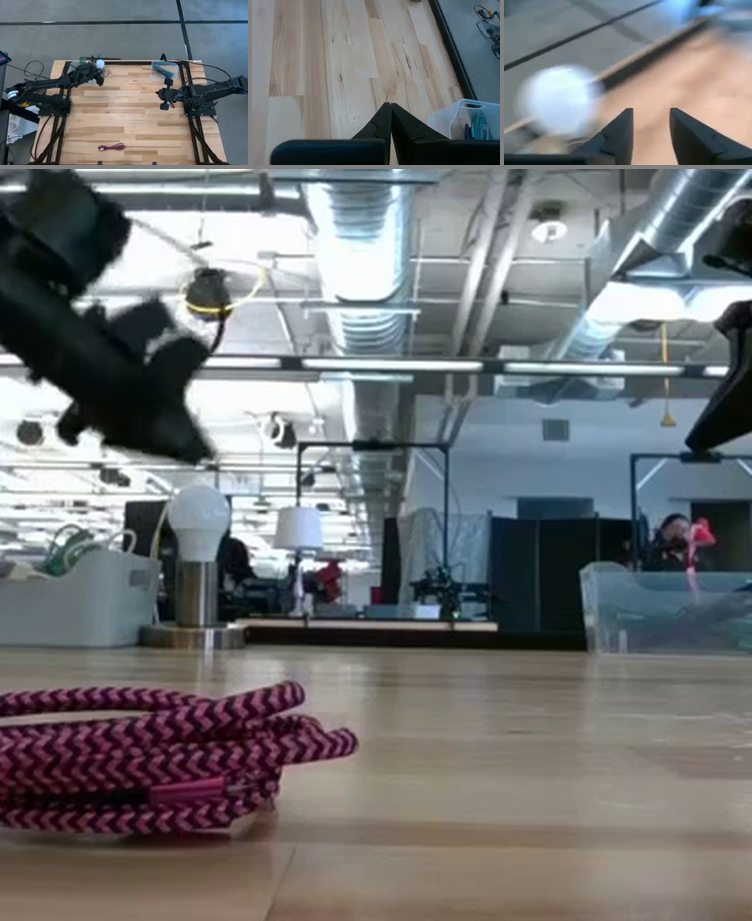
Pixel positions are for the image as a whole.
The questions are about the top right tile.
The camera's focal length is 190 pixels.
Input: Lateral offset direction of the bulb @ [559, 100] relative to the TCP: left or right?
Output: left
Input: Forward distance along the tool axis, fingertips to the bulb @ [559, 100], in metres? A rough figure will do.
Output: 0.03 metres
